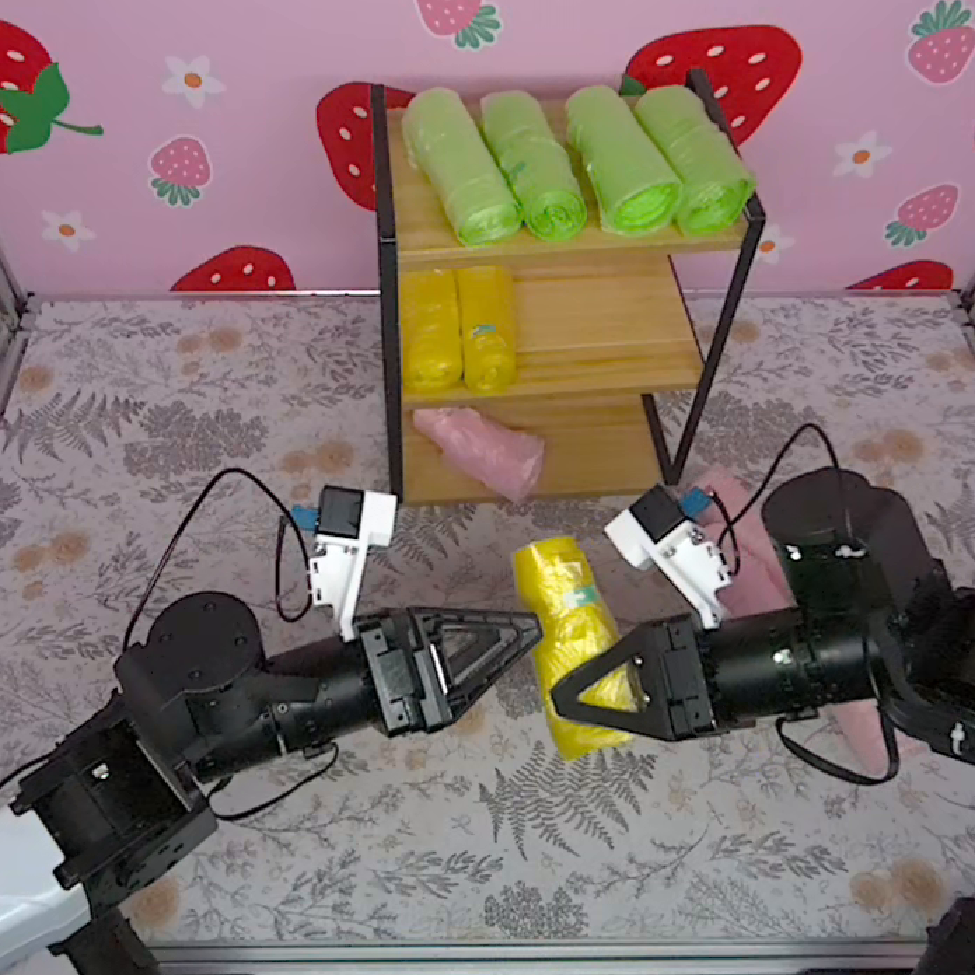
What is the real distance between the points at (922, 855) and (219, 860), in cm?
57.3
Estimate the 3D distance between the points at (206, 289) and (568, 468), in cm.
50.3
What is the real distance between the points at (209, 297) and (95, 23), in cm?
35.3
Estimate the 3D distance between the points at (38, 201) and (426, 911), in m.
0.832
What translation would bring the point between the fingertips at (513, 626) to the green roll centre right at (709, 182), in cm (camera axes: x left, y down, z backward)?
-15.8, -30.4, -13.9
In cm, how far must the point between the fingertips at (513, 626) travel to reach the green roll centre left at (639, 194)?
35.0
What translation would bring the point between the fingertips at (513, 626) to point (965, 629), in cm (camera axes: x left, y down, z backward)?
-21.6, -2.7, 12.5
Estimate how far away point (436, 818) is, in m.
0.855
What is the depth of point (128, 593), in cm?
99.1
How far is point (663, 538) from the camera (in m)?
0.616
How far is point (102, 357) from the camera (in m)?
1.183
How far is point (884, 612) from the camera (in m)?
0.512
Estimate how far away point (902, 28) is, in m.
1.011
